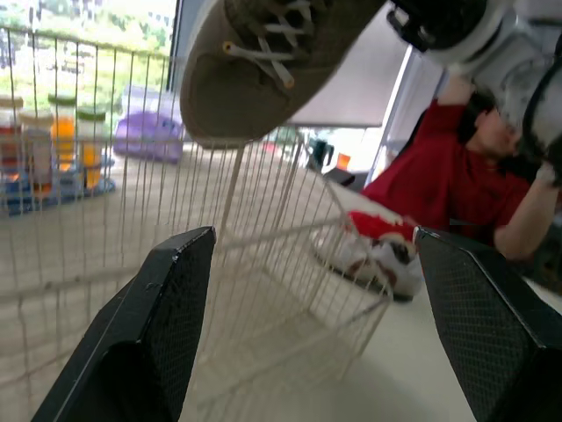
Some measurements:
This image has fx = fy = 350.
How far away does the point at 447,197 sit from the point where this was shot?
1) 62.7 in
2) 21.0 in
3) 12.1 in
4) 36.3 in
4
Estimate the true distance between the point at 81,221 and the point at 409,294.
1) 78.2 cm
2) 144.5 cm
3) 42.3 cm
3
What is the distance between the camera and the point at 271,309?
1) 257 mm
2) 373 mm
2
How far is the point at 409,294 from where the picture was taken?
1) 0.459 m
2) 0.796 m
1
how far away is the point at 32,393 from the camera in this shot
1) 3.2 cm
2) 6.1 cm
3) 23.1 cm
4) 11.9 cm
3
